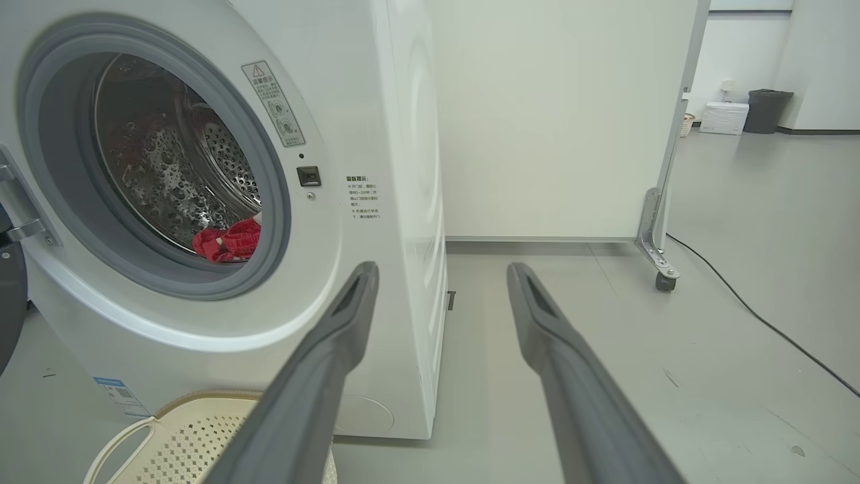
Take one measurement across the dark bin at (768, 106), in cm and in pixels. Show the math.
Physical span ≈ 30.4 cm
Opposite edges: (765, 133), (771, 89)
Apparent span = √((771 - 765)² + (133 - 89)²) = 44 px
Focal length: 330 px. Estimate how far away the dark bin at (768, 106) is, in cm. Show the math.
Distance from the camera = focal length × physical span / apparent span = 330 × 30.4 / 44 = 228.0 cm
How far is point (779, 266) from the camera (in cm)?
96.2
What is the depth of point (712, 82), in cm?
250.4
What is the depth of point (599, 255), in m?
1.075
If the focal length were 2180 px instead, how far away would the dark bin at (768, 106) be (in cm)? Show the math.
Distance from the camera = focal length × physical span / apparent span = 2180 × 30.4 / 44 = 1506.2 cm
